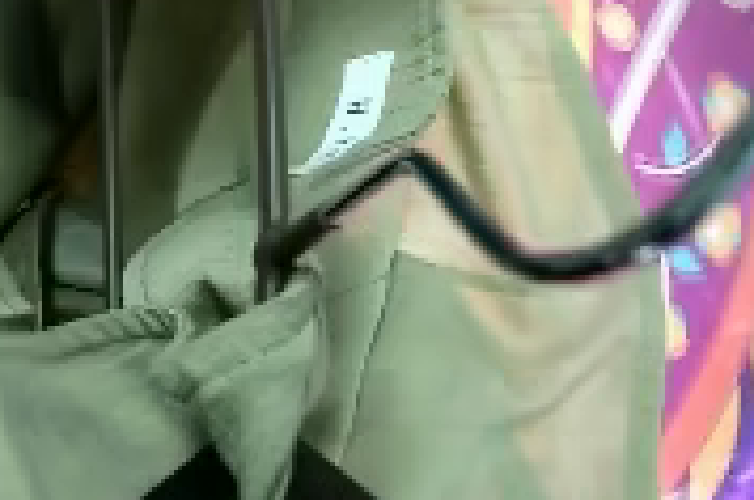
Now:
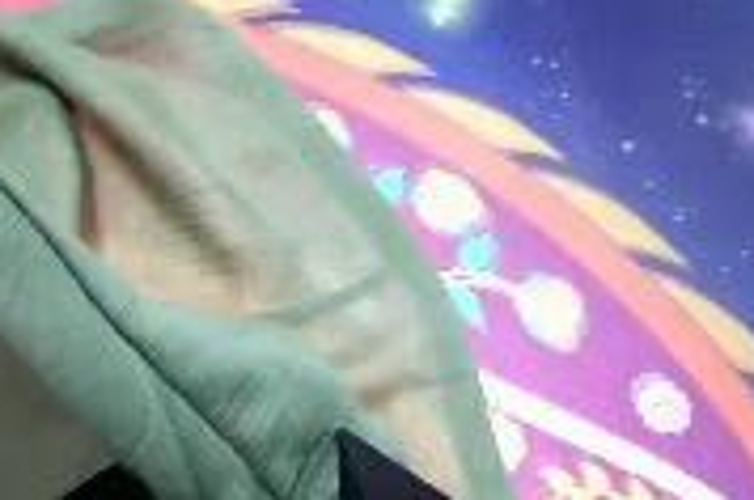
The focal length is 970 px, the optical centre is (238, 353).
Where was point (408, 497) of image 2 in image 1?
on the gripper
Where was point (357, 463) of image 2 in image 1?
on the gripper
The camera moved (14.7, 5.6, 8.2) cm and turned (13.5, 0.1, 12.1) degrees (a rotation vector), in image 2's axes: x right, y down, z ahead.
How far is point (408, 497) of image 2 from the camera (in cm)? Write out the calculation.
Match in image 1: it moves with the camera, so can't triangulate
Depth by eye ≈ 13.2 cm
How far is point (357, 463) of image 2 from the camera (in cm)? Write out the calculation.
Match in image 1: it moves with the camera, so can't triangulate
Depth by eye ≈ 14.6 cm
